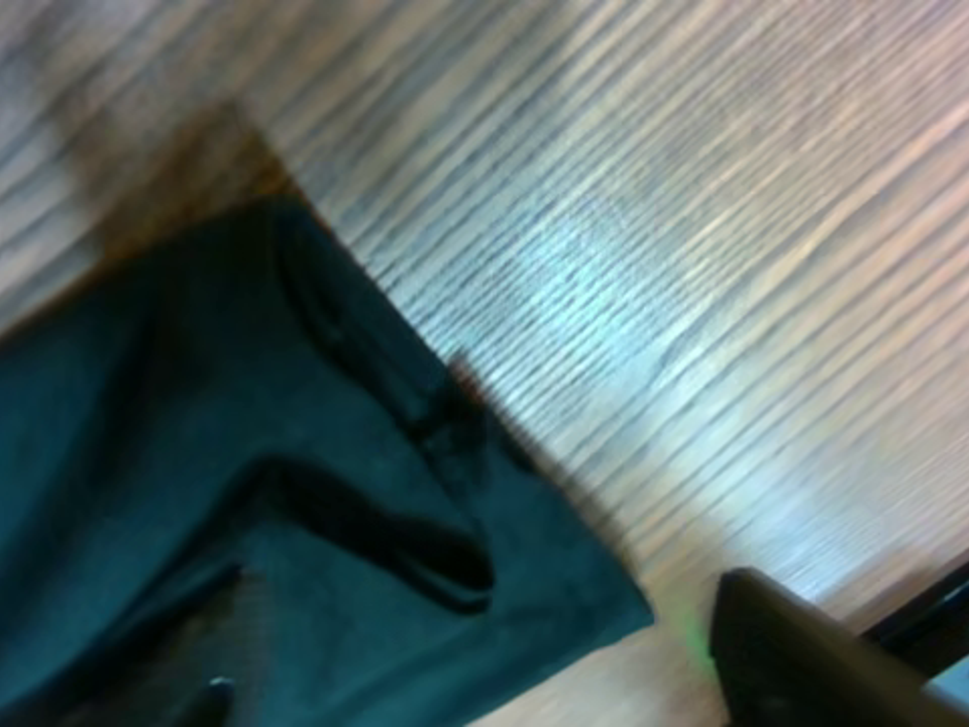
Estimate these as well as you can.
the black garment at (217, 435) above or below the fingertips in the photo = above
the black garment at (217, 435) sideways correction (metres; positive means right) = -0.059
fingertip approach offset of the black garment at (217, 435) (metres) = 0.050
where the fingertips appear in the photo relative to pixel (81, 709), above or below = above
